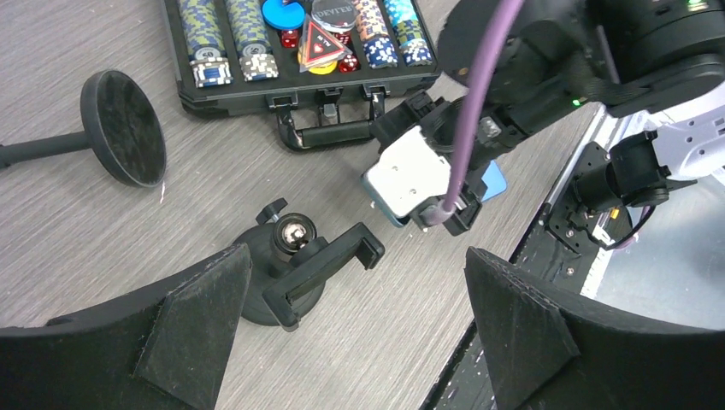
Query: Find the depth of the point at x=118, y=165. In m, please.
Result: 0.319 m
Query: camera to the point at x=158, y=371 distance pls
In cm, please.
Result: 8.3 cm
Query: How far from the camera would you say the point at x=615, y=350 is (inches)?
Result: 2.4 in
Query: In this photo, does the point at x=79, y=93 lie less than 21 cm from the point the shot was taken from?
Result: no
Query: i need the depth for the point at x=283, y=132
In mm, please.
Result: 436 mm
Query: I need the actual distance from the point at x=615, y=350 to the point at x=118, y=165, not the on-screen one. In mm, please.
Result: 367 mm
